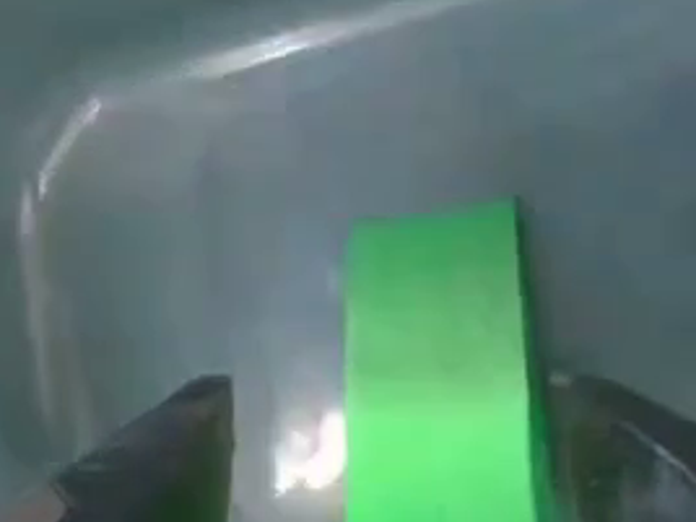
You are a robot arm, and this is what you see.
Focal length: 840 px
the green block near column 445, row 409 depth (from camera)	12.9 centimetres
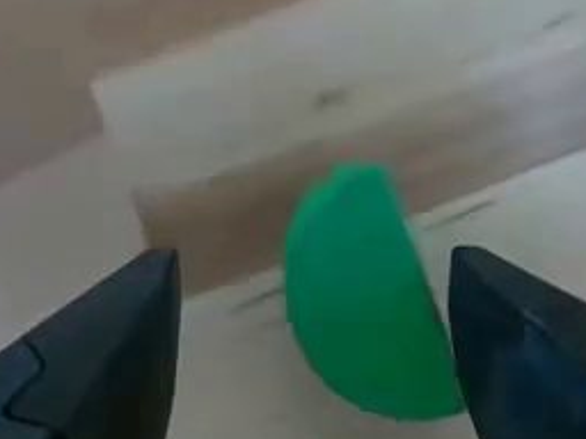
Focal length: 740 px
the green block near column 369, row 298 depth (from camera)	11.2 centimetres
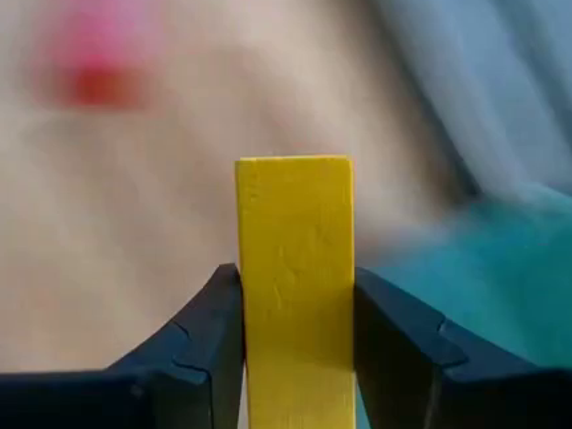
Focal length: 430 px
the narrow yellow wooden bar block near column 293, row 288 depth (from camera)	9.1 centimetres
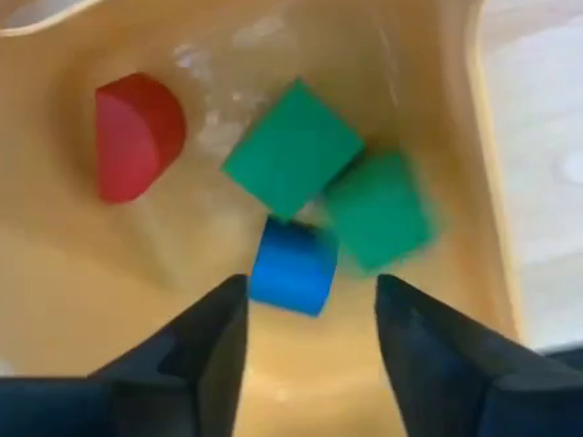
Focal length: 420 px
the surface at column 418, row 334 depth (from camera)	8.2 centimetres
